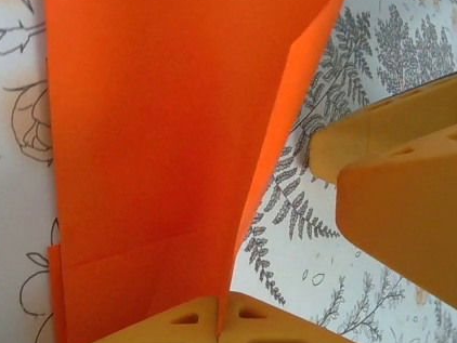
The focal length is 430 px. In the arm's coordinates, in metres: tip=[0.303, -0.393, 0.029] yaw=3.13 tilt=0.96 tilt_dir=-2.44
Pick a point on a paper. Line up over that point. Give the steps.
Paper: pixel (172, 81)
Going straight down, the gripper lands at: (165, 304)
Offset right in the image ≈ -0.005 m
Offset up in the image ≈ 0.054 m
Image right, in the arm's axes = (cos(yaw), sin(yaw)) = (cos(3.13), sin(3.13)) = (-1.000, 0.012)
Image up, in the arm's axes = (-sin(yaw), cos(yaw)) = (-0.012, -1.000)
Move = offset right · image right + offset up · image up = -0.005 · (-1.000, 0.012) + 0.054 · (-0.012, -1.000) = (0.004, -0.054) m
New position = tip + move = (0.303, -0.393) + (0.004, -0.054) = (0.307, -0.447) m
Length of the move = √(0.004² + (-0.054)²) = 0.054 m
Lined up before the move (within 0.02 m)? 0.054 ≥ 0.02, so no
